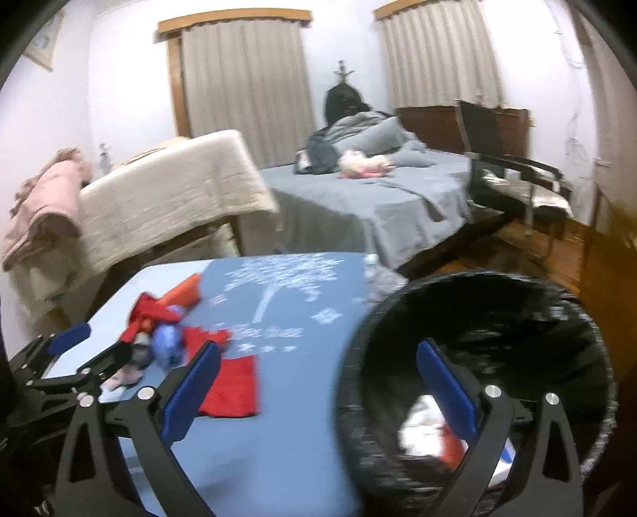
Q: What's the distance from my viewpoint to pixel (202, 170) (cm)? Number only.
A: 63.1
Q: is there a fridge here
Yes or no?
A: No
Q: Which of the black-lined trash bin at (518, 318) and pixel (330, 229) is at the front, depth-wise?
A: black-lined trash bin at (518, 318)
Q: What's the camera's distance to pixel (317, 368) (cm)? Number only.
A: 24.6
